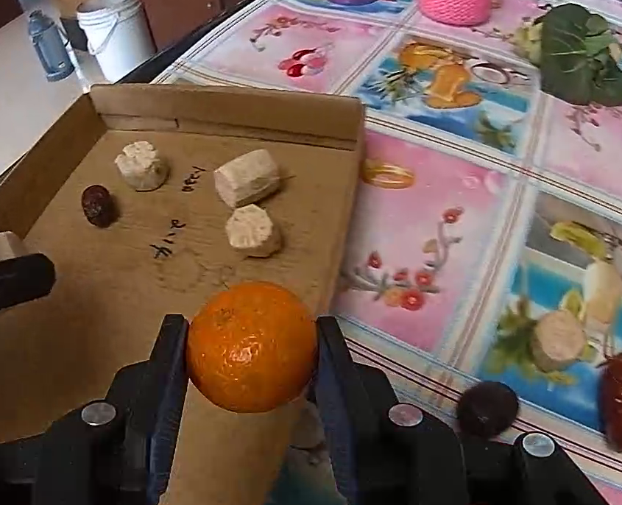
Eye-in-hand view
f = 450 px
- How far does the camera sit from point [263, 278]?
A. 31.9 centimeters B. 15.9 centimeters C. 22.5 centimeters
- C
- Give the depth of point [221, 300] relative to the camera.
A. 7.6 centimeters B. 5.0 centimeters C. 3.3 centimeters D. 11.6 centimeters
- D
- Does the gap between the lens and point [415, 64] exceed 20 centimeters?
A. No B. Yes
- B
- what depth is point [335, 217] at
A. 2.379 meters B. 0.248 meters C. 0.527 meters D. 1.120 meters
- B
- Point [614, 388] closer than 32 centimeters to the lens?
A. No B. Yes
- B
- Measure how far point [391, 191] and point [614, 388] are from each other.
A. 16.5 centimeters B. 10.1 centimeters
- A
